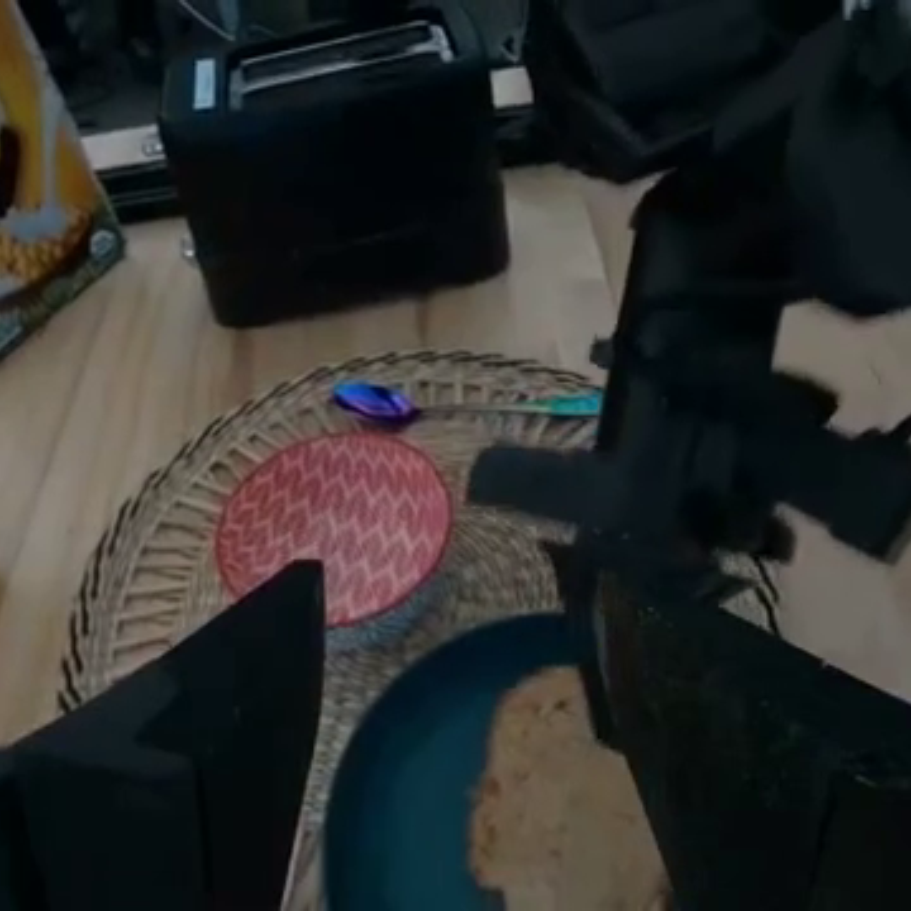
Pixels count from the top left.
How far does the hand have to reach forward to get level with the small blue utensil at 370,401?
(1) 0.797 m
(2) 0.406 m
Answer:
2
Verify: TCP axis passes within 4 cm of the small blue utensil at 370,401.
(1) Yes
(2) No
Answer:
2
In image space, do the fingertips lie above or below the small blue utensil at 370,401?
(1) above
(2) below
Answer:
2
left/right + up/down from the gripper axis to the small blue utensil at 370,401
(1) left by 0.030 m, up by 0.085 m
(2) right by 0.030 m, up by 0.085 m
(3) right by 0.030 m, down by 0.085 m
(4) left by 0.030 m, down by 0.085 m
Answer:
4
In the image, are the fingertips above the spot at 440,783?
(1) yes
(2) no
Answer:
1
